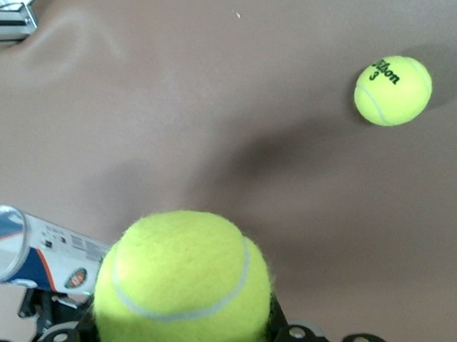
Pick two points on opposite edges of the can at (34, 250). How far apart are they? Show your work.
Real span ≈ 6.6 cm
Opposite edges: (22, 285), (46, 221)
Apparent span = √((46 - 22)² + (285 - 221)²) = 68 px
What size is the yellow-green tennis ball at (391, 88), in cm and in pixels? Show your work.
Real span ≈ 6.4 cm
Opposite edges: (378, 61), (408, 121)
Apparent span = √((408 - 378)² + (121 - 61)²) = 67 px
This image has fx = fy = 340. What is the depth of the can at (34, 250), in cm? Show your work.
Depth = focal length × real span / apparent span = 340 × 6.6 / 68 = 33.0 cm
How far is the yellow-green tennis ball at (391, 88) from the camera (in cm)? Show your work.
Depth = focal length × real span / apparent span = 340 × 6.4 / 67 = 32.5 cm
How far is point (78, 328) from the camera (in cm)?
11.9
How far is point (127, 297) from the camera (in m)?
0.111
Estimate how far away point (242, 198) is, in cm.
50.5
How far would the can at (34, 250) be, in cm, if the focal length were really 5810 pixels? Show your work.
Depth = focal length × real span / apparent span = 5810 × 6.6 / 68 = 563.9 cm
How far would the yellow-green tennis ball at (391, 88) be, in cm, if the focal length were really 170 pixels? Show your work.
Depth = focal length × real span / apparent span = 170 × 6.4 / 67 = 16.2 cm
